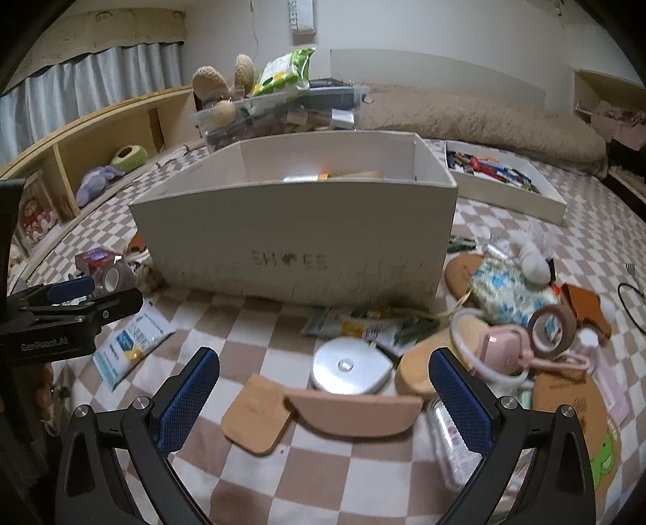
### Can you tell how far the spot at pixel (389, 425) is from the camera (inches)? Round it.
It's about 5 inches away.

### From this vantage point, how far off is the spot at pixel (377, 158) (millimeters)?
Maybe 356 millimeters.

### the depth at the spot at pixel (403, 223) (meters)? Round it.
It's 0.15 meters away.

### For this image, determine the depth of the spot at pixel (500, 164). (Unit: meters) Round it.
I'd estimate 0.52 meters.

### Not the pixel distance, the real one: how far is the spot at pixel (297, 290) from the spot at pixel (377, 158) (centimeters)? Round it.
About 27 centimeters apart.

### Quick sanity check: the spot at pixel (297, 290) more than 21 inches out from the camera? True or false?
false

